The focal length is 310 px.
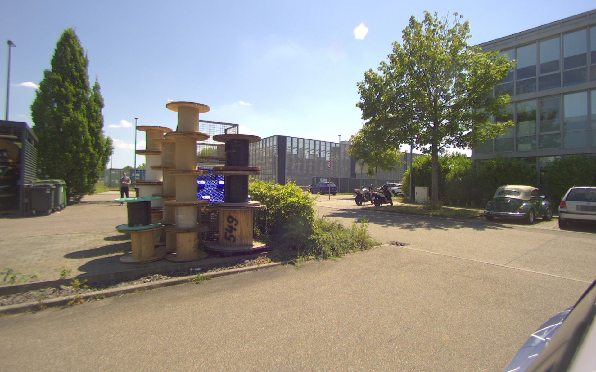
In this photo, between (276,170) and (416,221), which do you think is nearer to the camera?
(416,221)

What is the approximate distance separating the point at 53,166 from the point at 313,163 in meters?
42.4

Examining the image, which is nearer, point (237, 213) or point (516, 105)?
point (237, 213)

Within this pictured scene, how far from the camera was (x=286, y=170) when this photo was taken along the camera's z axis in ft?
170

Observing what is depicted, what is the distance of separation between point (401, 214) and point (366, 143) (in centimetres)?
1311

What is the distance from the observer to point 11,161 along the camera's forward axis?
12.7m

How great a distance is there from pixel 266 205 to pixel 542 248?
22.0ft

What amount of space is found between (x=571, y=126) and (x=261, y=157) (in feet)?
141

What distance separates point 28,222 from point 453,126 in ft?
55.9

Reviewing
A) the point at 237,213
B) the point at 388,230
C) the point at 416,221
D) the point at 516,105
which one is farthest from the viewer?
the point at 516,105

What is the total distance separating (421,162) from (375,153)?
852cm

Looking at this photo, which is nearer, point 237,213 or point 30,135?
point 237,213

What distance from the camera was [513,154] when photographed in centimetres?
2034

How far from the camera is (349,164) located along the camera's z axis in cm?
6000

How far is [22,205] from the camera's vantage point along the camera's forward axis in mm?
12050

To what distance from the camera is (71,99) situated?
1643 cm

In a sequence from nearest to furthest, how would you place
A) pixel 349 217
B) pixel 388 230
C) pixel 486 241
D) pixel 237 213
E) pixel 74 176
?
pixel 237 213 < pixel 486 241 < pixel 388 230 < pixel 349 217 < pixel 74 176

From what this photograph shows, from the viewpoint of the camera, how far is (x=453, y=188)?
63.2 feet

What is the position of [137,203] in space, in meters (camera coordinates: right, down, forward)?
(-2.86, 0.36, 5.62)

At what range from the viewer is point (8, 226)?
9.43 m

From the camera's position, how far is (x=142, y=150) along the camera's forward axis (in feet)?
22.5

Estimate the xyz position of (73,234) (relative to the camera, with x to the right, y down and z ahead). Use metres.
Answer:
(-5.78, 1.31, 8.07)

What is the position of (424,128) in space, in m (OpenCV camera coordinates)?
(6.83, -2.73, 16.09)
